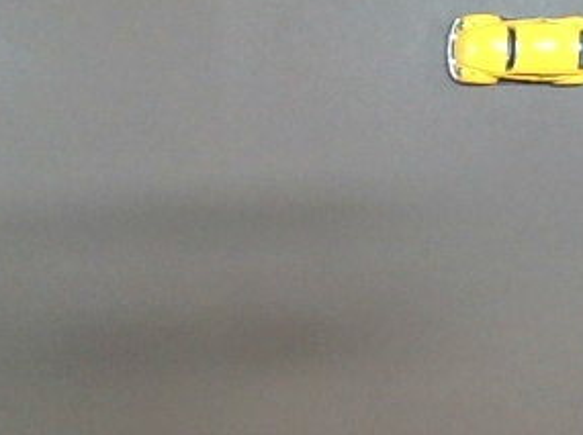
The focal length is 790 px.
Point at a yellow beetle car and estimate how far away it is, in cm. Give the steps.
Position in the image: (494, 50)
Edges: (529, 19), (529, 82)
Size in pixels = 82 - 19 = 63 px
Real size: about 4.1 cm
Depth = focal length * real size / size in pixels = 790 * 4.1 / 63 = 51.4 cm
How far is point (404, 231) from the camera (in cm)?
58.6
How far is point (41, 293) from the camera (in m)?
0.61
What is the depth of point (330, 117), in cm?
57.3
